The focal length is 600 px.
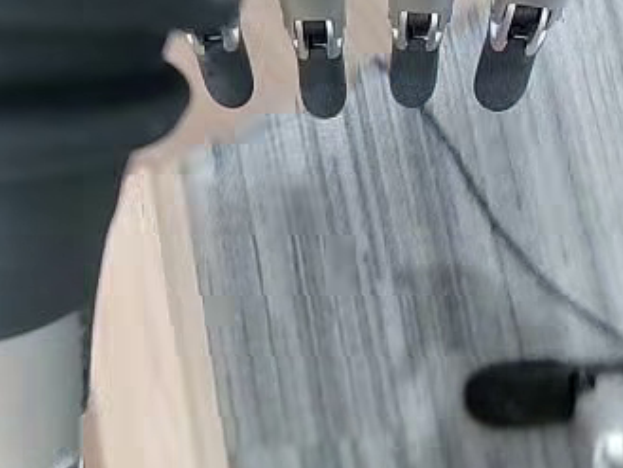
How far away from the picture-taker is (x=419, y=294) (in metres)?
0.623

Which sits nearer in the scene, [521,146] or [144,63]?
[144,63]

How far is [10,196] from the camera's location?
0.049 meters

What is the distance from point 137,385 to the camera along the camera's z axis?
24.31 inches

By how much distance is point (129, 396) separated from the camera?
0.618 m

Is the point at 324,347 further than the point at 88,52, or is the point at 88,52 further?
the point at 324,347

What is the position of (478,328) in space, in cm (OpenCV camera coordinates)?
(16.9, 9.6, 60.5)

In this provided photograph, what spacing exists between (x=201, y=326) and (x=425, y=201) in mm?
283

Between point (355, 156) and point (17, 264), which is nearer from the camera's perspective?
point (17, 264)

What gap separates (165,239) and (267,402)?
21.2 centimetres

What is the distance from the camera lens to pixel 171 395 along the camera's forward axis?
607 mm

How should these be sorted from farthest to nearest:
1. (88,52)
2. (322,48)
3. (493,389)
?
(493,389), (322,48), (88,52)

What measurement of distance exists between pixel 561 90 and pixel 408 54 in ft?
1.612

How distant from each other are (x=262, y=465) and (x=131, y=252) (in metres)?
0.272

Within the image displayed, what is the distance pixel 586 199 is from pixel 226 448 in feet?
1.511

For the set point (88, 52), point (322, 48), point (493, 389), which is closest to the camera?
point (88, 52)

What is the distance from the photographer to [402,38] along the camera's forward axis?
0.171 meters

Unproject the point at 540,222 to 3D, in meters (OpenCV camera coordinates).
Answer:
(0.229, -0.011, 0.599)

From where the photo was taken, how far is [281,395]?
65.3 cm

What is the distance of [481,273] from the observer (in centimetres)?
60.9

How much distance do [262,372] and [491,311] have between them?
0.835 ft

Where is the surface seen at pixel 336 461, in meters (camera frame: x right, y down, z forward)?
(0.026, 0.241, 0.631)

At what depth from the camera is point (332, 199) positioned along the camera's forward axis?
65.7cm
